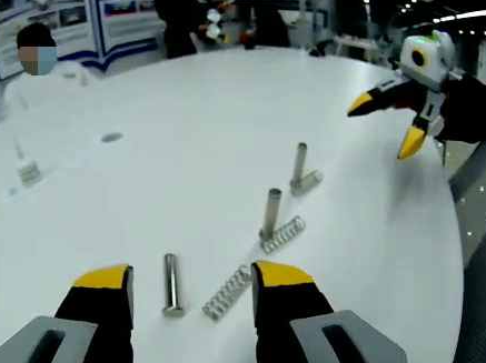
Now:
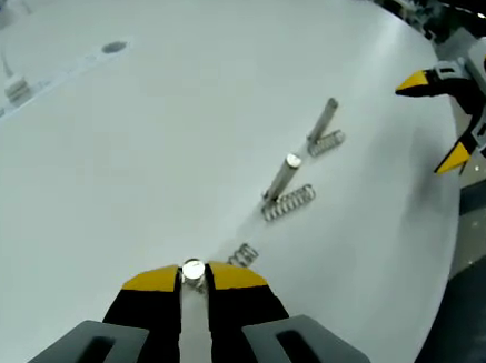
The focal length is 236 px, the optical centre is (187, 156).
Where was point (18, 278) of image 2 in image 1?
hidden
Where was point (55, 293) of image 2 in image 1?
hidden
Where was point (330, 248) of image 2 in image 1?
[330, 262]
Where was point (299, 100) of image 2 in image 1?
[277, 156]
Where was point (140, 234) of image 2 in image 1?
[155, 281]
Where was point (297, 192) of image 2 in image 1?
[289, 224]
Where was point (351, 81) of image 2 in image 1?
[322, 129]
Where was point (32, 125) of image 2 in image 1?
[45, 203]
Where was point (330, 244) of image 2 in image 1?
[329, 259]
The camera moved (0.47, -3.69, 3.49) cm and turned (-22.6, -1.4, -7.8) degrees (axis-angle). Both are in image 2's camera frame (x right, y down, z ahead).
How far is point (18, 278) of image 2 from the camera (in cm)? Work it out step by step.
In image 1: hidden, so can't triangulate
Estimated depth ≈ 14.8 cm
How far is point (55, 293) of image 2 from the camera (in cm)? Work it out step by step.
In image 1: hidden, so can't triangulate
Estimated depth ≈ 14.5 cm
